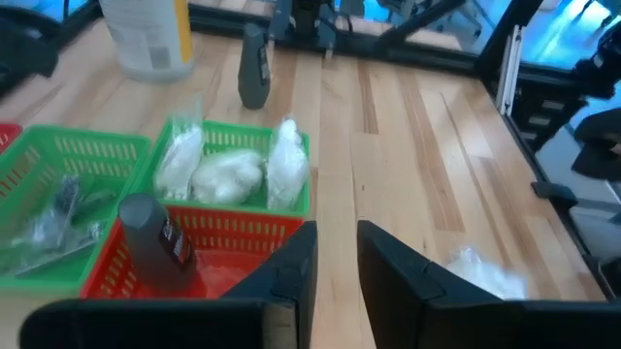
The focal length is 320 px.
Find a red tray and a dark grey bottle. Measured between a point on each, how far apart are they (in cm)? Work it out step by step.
Red tray: at (236, 237), depth ≈ 29.3 cm
Dark grey bottle: at (253, 78), depth ≈ 40.9 cm
Gap across the image ≈ 18.6 cm
Depth gap = 40.9 - 29.3 = 11.6 cm
Straight-line distance = √(gap across the image² + depth gap²) = √(18.6² + 11.6²) = 21.9 cm
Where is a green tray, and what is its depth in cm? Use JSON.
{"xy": [54, 150], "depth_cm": 31.1}
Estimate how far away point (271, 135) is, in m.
0.342
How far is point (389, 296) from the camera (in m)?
0.074
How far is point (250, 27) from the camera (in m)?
0.384
